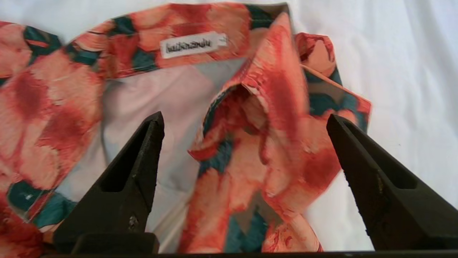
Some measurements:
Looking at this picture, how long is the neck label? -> 6.1 cm.
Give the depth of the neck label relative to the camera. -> 20.5 cm.
